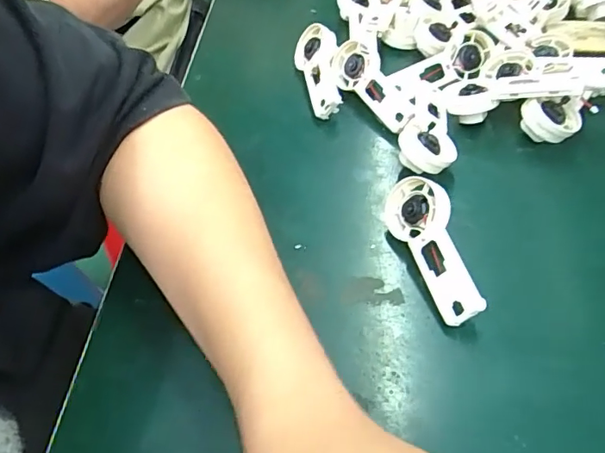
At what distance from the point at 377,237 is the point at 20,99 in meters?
0.211

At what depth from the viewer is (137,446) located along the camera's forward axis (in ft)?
0.840

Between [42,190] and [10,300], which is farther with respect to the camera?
[10,300]

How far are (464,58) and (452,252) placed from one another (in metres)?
0.195

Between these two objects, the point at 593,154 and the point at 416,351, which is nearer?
the point at 416,351

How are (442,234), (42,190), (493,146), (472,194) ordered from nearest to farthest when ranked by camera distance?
(42,190)
(442,234)
(472,194)
(493,146)

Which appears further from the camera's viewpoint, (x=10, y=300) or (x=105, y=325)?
(x=10, y=300)

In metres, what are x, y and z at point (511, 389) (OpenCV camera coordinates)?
(0.105, 0.082, 0.260)

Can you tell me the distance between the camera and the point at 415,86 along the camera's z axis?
39.4cm

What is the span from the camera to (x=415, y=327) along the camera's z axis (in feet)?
0.941

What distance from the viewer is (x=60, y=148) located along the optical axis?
25.1cm

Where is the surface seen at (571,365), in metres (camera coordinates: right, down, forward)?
(0.138, 0.071, 0.263)

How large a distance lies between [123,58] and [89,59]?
0.79 inches

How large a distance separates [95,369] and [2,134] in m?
0.132

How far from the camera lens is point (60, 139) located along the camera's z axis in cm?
25.0

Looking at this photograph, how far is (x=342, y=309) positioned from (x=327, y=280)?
23 millimetres

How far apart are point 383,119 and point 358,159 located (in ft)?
0.129

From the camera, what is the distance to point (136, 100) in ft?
0.933

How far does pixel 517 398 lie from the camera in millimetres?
257

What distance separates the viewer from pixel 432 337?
28.2 centimetres

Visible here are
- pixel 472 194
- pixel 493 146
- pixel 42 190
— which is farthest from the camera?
pixel 493 146

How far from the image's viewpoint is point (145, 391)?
273 mm

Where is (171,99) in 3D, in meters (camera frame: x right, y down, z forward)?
(-0.075, -0.072, 0.292)
